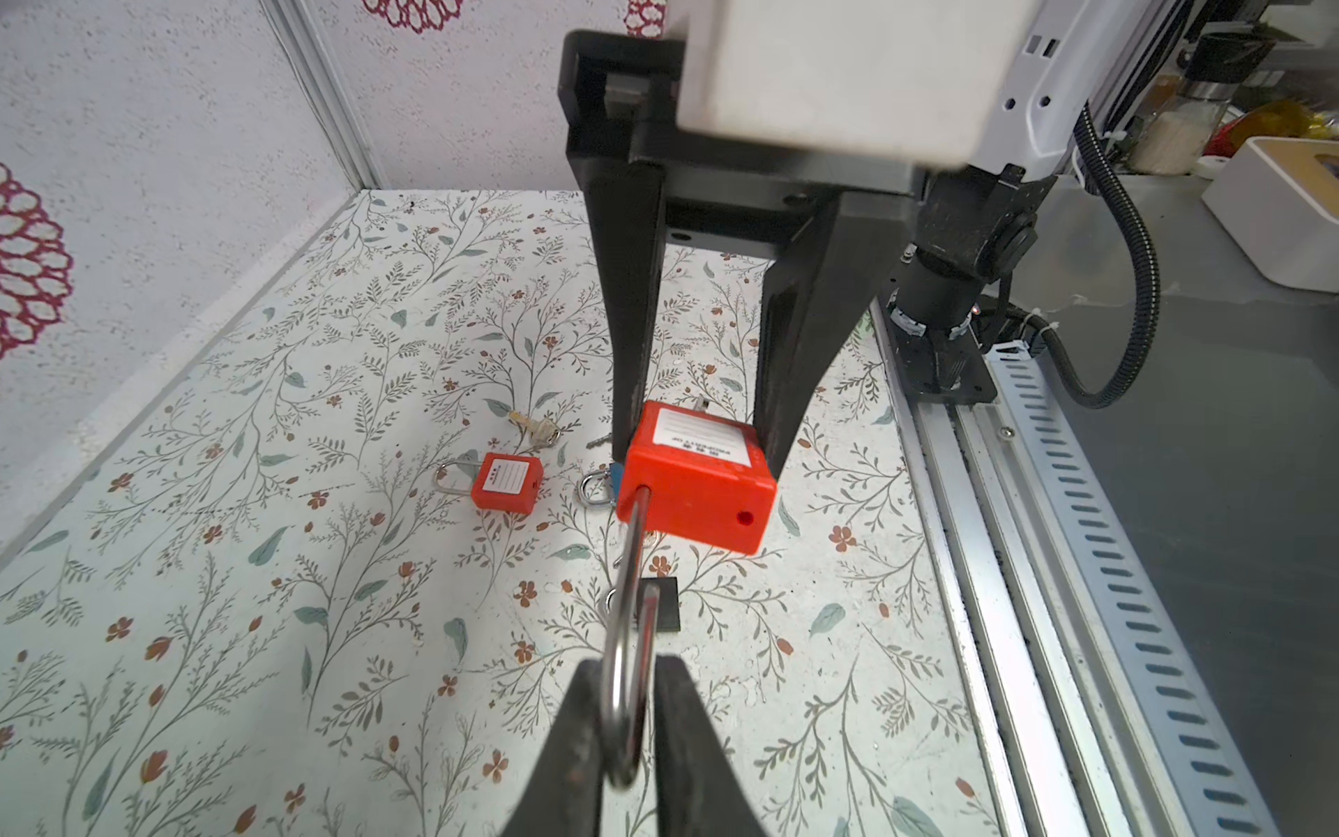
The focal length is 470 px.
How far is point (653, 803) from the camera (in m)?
0.25
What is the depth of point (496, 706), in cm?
28.8
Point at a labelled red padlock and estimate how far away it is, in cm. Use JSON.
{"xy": [694, 455], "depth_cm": 12.1}
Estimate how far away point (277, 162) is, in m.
0.64
